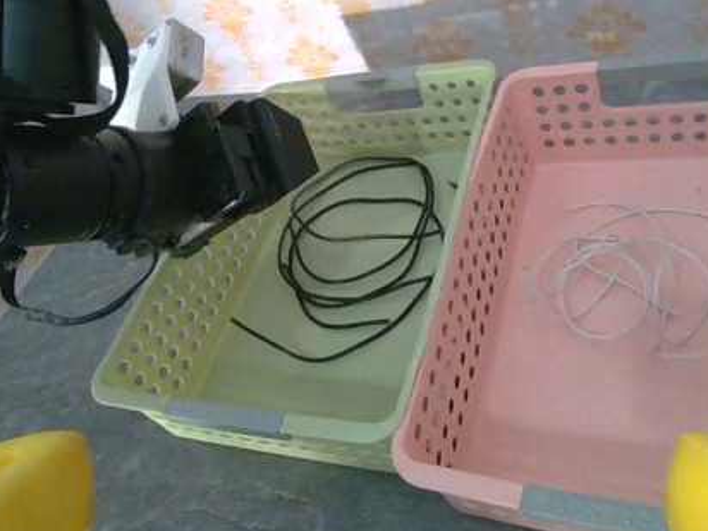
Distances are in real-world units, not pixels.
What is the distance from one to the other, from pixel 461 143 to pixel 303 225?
0.477 feet

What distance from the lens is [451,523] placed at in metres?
0.375

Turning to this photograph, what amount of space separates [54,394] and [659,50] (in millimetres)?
562

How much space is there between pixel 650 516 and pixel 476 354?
0.159 metres

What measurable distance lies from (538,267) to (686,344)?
0.346ft

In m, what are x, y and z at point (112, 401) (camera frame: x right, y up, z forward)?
(-0.142, -0.079, 0.408)

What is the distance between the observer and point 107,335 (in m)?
0.573

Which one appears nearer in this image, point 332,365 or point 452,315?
point 452,315

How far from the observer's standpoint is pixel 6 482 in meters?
0.078

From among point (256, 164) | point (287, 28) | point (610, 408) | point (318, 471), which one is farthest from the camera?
point (287, 28)

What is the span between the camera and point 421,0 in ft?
1.861

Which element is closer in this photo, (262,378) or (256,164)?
(256,164)

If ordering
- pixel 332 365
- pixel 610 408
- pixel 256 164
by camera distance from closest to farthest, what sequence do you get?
pixel 256 164 → pixel 610 408 → pixel 332 365

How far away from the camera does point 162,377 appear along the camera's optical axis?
46.7 centimetres

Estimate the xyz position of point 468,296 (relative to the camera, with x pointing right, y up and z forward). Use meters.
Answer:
(0.067, -0.018, 0.396)

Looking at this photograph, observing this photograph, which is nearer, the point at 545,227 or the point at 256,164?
the point at 256,164

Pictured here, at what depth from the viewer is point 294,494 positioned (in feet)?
1.383

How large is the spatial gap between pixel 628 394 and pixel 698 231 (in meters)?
0.124

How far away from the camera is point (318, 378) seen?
462mm

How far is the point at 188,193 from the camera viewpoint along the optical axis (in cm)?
34.5

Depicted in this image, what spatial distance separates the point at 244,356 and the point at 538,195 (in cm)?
24.5

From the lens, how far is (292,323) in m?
0.500

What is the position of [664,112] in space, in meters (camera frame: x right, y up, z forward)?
(0.209, 0.103, 0.436)
